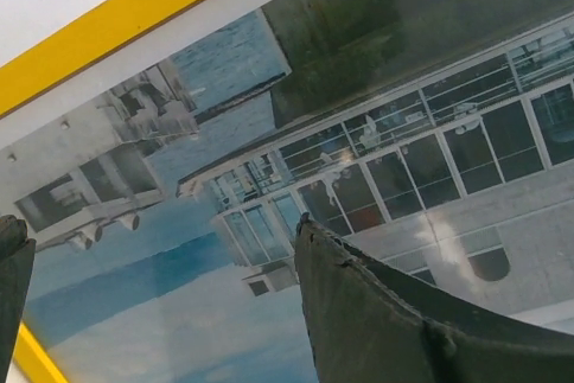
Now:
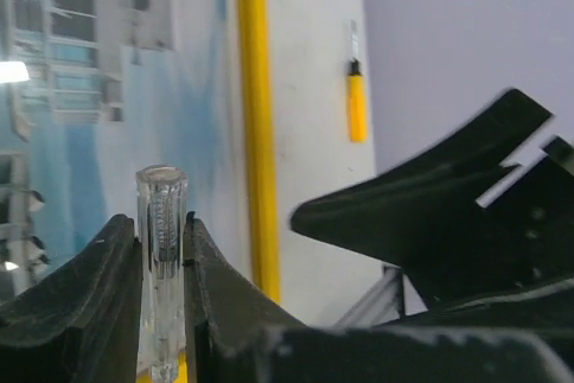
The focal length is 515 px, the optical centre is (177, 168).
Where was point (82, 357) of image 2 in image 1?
on the gripper
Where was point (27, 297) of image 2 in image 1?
on the gripper
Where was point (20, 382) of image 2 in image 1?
on the gripper
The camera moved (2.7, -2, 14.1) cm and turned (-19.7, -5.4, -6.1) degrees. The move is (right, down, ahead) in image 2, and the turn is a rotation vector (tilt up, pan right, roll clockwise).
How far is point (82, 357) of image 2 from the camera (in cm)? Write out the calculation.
Match in image 1: it moves with the camera, so can't triangulate
Depth by eye ≈ 6.4 cm
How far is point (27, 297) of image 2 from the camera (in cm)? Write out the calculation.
Match in image 1: it moves with the camera, so can't triangulate
Depth by eye ≈ 8.7 cm
